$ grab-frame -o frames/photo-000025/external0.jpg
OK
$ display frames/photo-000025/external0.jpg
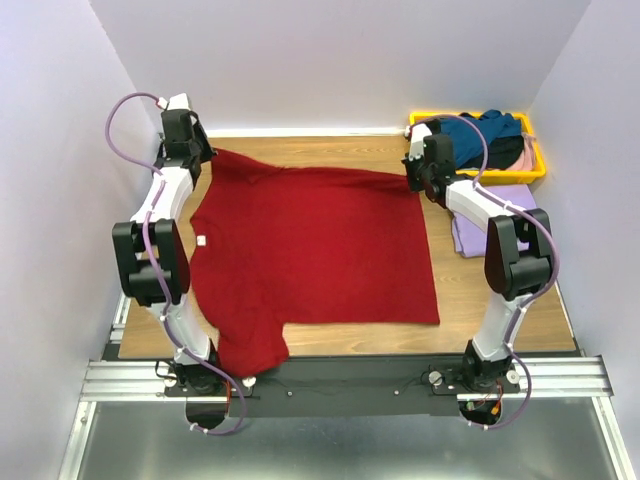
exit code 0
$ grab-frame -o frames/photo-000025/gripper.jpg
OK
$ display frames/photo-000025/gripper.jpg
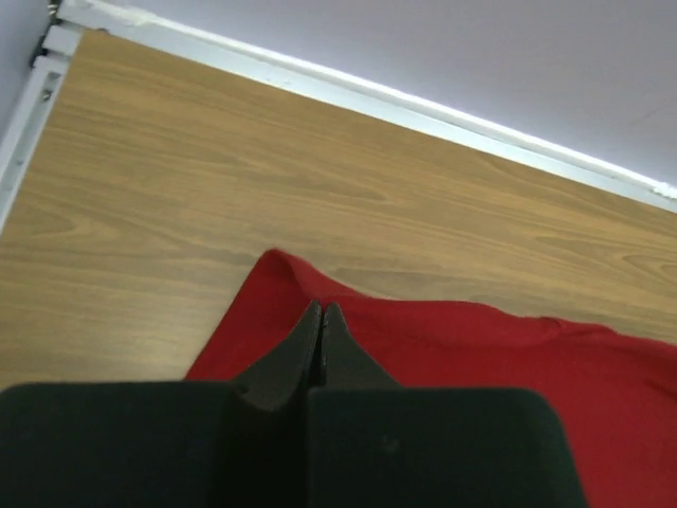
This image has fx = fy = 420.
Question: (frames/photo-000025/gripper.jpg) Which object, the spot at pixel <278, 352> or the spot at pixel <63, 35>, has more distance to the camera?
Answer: spot at pixel <63, 35>

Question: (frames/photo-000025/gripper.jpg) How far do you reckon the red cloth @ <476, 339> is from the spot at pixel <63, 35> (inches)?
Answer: 16.2

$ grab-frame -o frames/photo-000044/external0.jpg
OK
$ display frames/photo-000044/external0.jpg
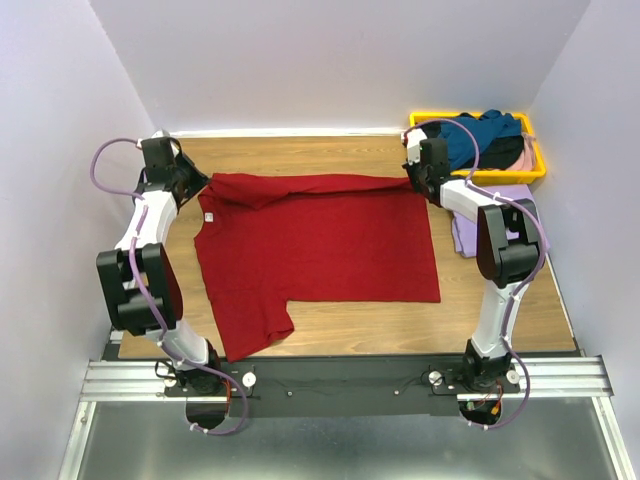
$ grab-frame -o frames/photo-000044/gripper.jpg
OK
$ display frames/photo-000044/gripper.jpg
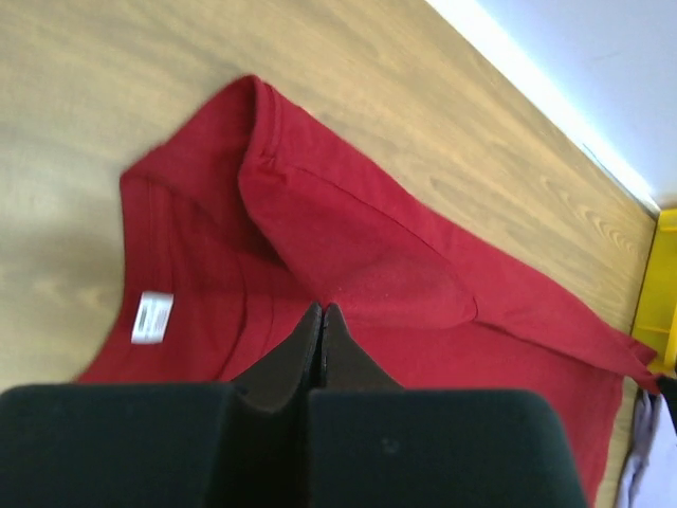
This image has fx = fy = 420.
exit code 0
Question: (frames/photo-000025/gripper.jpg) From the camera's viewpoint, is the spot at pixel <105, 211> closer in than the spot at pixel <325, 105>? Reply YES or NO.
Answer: YES.

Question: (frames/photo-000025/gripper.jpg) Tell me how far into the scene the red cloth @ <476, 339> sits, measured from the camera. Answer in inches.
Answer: 13.3

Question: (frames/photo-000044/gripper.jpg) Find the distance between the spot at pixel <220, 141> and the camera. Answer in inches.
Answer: 10.3

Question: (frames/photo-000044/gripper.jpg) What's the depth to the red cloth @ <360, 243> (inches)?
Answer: 11.9

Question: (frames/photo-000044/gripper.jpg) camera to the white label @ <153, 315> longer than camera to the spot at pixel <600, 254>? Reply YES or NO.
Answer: NO.

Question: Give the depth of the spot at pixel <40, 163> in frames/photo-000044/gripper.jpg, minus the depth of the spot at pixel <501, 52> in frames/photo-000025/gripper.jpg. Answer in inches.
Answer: -3.8

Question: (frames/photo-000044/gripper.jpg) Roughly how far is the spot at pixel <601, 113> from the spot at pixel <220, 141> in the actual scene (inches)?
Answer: 17.3

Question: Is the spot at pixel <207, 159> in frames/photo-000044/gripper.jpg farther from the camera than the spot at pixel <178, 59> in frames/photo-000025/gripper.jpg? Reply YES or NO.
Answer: NO.

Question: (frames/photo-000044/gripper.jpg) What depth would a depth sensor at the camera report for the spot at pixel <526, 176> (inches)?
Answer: 17.3

